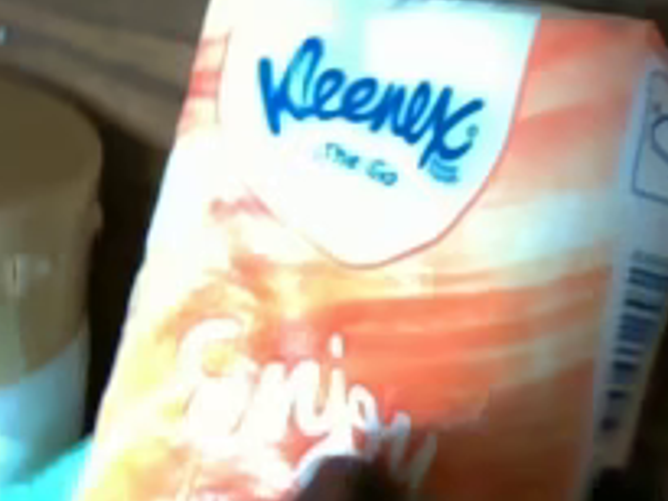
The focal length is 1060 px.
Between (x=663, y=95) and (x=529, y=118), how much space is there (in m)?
0.01

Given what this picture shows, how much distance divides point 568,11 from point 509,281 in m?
0.02

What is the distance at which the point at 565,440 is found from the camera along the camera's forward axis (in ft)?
0.27

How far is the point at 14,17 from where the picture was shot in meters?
0.17

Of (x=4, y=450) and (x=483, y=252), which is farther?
(x=4, y=450)

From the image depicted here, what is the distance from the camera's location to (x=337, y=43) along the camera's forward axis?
92 mm

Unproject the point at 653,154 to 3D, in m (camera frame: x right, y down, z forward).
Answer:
(0.026, -0.008, 0.084)

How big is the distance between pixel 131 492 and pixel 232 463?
0.038 feet

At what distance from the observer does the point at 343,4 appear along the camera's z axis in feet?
0.30

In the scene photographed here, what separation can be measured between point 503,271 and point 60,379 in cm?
8.0

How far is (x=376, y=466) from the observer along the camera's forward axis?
88 mm

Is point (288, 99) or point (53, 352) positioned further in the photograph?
point (53, 352)

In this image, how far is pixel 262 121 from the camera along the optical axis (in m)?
0.10

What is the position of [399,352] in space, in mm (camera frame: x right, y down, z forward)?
(6, 8, 87)

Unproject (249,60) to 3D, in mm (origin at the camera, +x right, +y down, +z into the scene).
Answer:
(-7, -18, 97)

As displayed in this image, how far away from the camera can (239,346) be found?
0.315 feet

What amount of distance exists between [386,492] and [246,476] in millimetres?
14

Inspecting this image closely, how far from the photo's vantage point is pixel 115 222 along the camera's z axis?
0.16 metres

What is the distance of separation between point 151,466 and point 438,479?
0.094 ft

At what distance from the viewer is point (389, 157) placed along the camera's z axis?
0.289ft

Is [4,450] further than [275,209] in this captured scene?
Yes
